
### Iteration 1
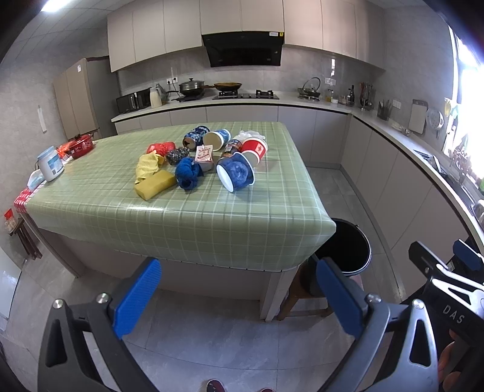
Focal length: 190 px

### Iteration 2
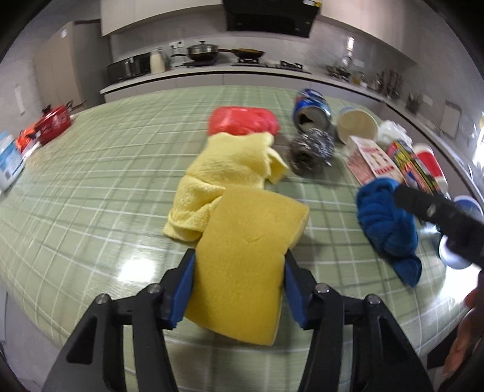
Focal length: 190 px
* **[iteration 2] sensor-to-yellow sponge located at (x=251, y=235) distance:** 11.0 cm
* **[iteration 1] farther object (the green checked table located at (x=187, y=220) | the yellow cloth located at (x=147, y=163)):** the yellow cloth
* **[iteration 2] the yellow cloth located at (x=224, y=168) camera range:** 14.6 cm
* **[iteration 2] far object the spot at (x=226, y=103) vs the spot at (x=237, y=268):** the spot at (x=226, y=103)
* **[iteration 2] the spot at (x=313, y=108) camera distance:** 22.9 cm
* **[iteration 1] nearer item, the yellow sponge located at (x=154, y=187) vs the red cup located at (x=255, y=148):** the yellow sponge
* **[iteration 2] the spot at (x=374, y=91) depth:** 144.1 cm
